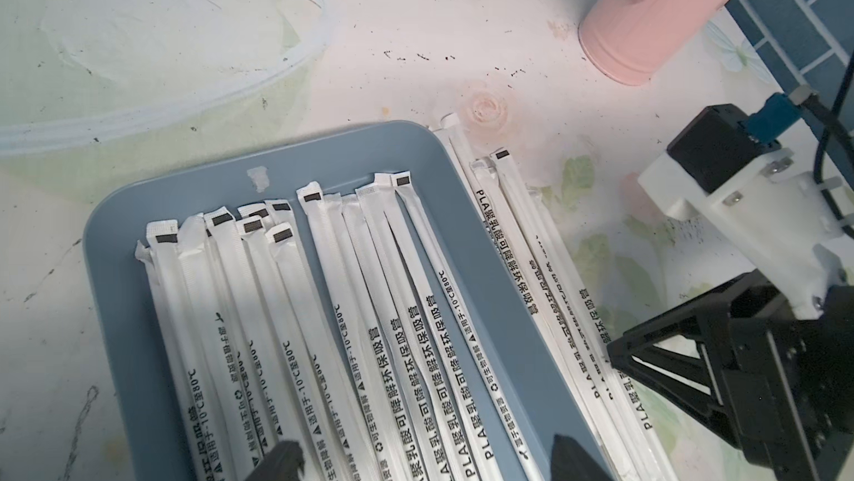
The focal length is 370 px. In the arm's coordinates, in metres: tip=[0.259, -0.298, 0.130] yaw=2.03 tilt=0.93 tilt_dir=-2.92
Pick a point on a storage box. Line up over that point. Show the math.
Storage box: at (117, 303)
Spot straight below the gripper: (359, 429)
Error right in the picture: about -0.112 m
Error up in the picture: about 0.049 m
Picture right, in the arm's axes = (cos(yaw), sin(yaw)) = (cos(2.03), sin(2.03)) = (-0.443, 0.896)
Picture up, in the arm's axes = (-sin(yaw), cos(yaw)) = (-0.896, -0.443)
Move = error right * picture right + error up * picture up = -0.112 * (-0.443, 0.896) + 0.049 * (-0.896, -0.443) = (0.006, -0.122) m
Target = tip + move = (0.259, -0.298) + (0.006, -0.122) = (0.265, -0.420) m
Distance to move = sqrt(0.006^2 + (-0.122)^2) = 0.122 m
Lined up to begin with (within 0.02 m)? 0.122 >= 0.02, so no
